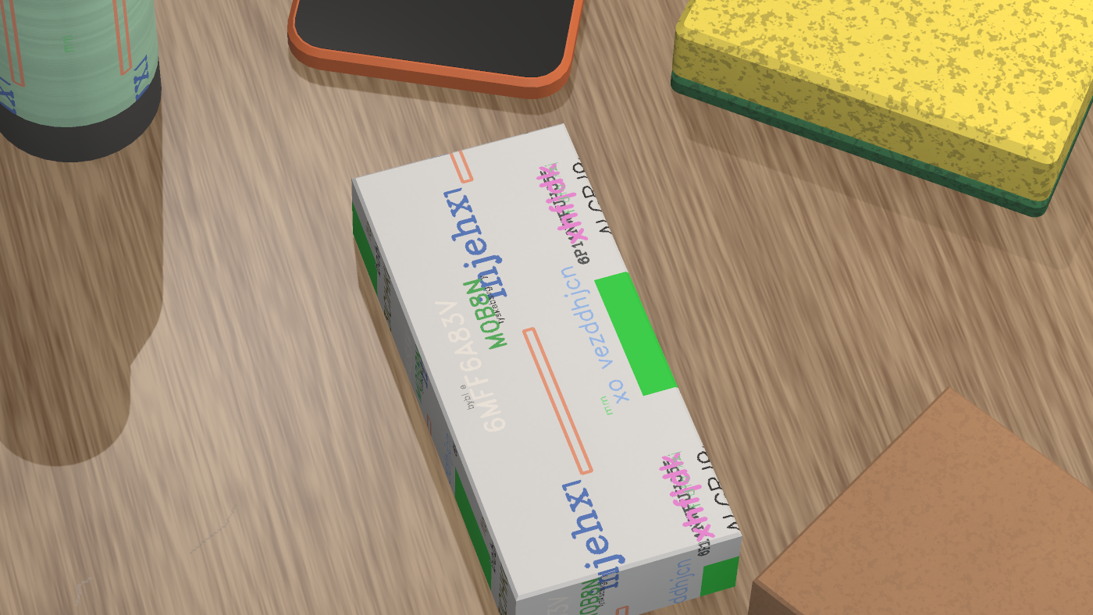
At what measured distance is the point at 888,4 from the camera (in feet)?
3.13

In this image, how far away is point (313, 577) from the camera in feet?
2.90

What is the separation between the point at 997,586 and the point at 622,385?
0.10 meters

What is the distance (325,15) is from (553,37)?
0.193ft

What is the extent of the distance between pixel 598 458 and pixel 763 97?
12.5cm

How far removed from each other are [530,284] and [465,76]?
80 mm

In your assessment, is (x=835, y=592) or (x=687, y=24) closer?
(x=835, y=592)

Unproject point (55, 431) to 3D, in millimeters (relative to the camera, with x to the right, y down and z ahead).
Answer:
(-118, 30, 905)

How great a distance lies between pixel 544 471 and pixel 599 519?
1.8cm

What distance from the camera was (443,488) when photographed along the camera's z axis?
89.9cm

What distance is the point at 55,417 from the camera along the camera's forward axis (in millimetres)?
908

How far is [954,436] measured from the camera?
88.5 cm

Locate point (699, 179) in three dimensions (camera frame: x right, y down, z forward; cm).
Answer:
(3.9, -3.2, 95.2)

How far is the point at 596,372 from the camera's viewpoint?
88.9cm

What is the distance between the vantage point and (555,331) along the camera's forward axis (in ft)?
2.94

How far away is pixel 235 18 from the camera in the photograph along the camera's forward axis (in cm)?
97.7

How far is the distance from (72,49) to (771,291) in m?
0.18

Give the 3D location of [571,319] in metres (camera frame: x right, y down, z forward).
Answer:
(0.006, 0.003, 0.897)

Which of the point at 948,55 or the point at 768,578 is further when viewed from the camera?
the point at 948,55

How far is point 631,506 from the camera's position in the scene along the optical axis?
2.850 ft
